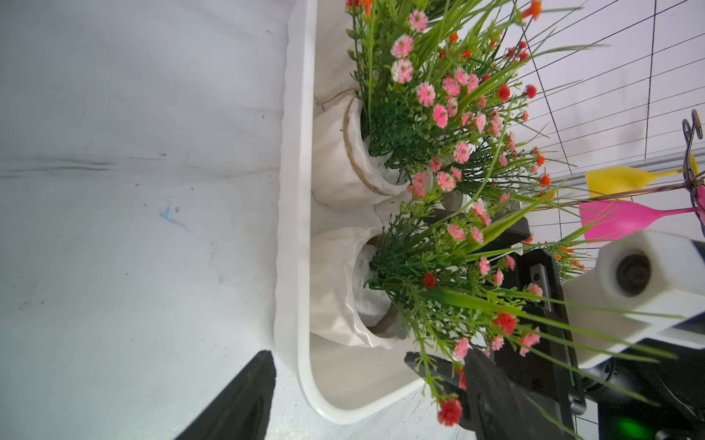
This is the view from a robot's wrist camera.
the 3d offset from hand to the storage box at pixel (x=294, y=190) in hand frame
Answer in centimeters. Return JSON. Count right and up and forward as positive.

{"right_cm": -4, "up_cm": 3, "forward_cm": 8}

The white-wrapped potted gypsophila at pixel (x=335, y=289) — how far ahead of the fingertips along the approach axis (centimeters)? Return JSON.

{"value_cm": 6}

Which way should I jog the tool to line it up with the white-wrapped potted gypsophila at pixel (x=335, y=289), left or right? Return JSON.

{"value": "left"}

